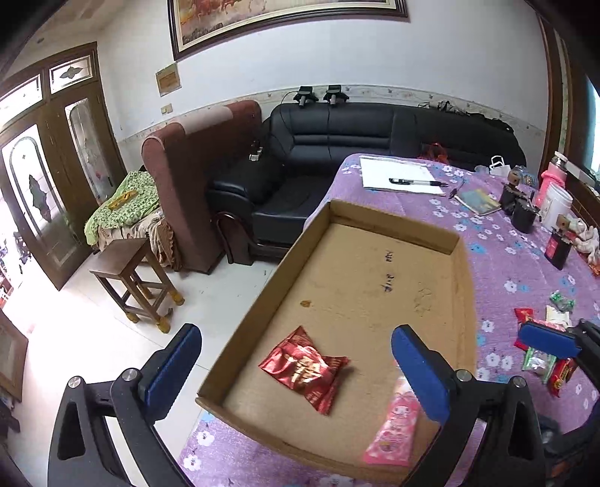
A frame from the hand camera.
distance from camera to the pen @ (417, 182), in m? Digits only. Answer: 0.452
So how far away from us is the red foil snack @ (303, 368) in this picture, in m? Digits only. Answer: 0.167
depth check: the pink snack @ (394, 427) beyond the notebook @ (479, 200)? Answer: No.
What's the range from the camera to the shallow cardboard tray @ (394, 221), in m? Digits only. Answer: 0.300
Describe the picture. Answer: In a living room with a black sofa, black and blue gripper jaws reach over a table with a purple floral cloth, where an open cardboard box holds a red foil packet and a pink packet.
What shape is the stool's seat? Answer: Flat and roughly rectangular
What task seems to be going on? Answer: The robot seems to be moving small snack packets between the table and a cardboard tray.
